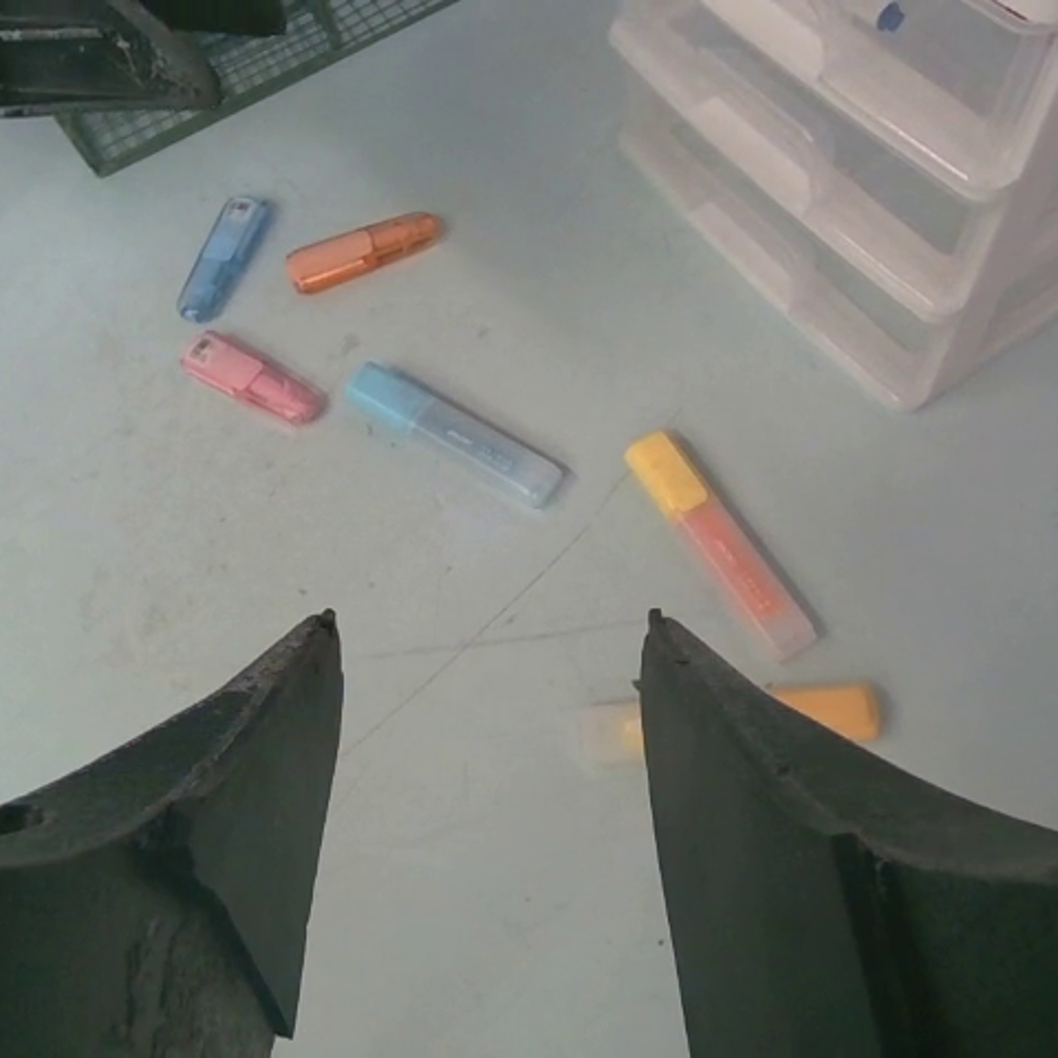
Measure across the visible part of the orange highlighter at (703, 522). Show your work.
True size ≈ 11.4 cm
Edge pixels: (641, 440), (799, 649)
Apparent size = √((799 − 641)² + (649 − 440)²) = 262 px
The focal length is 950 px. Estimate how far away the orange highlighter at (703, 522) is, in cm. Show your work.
Distance = focal length × true size / apparent size = 950 × 11.4 / 262 = 41.3 cm
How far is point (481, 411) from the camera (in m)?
0.47
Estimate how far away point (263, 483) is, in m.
0.47
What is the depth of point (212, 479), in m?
0.48
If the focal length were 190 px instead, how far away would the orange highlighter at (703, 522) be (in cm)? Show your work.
Distance = focal length × true size / apparent size = 190 × 11.4 / 262 = 8.3 cm
